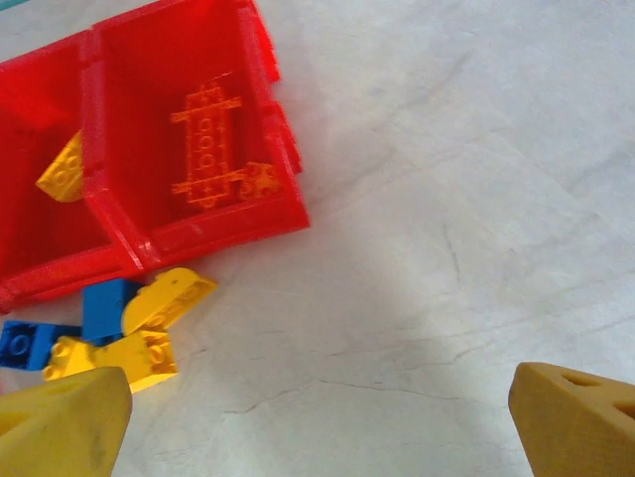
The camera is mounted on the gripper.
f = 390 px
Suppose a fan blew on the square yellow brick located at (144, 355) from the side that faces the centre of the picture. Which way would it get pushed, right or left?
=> left
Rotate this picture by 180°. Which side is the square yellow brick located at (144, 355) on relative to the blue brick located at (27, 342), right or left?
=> left
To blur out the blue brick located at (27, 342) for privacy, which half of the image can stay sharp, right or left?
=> right
